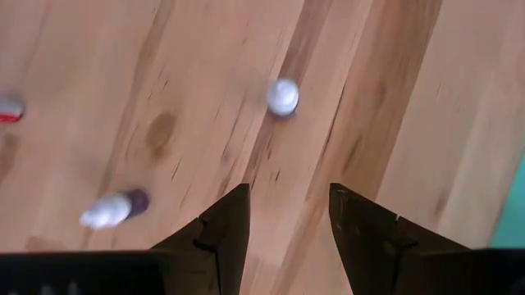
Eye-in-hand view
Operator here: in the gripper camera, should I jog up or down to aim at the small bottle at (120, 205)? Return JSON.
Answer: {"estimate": "down"}
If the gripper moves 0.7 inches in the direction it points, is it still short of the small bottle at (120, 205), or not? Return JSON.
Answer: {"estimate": true}
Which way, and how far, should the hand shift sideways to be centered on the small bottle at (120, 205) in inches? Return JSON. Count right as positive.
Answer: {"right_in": -3.8}
